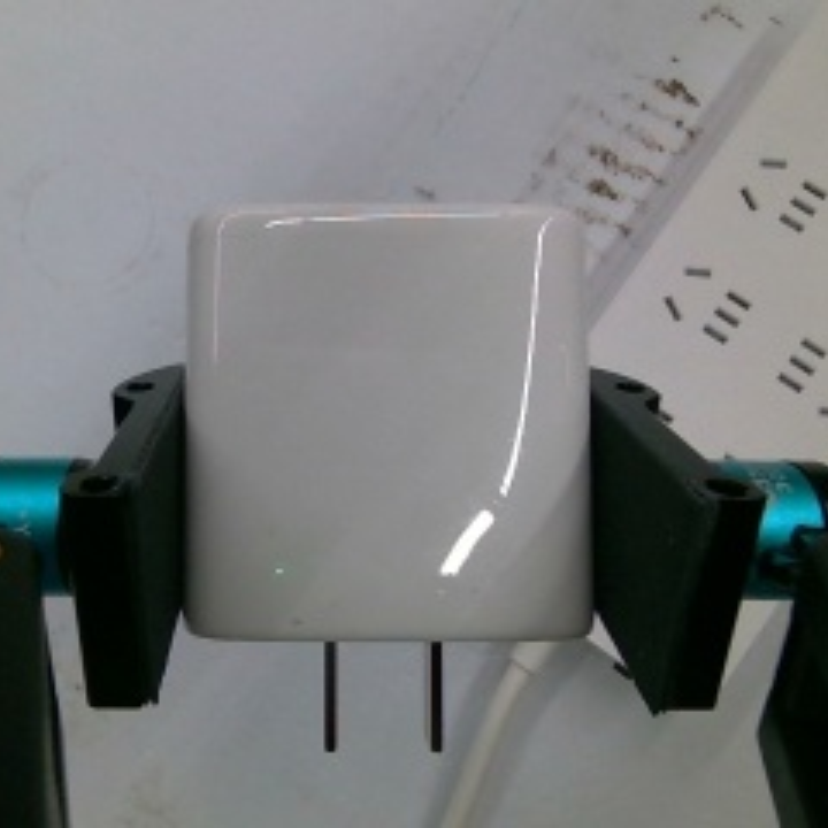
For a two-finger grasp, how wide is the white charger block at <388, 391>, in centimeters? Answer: It measures about 4.8 centimeters.
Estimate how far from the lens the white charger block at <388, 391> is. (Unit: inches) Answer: Its depth is about 3.4 inches.
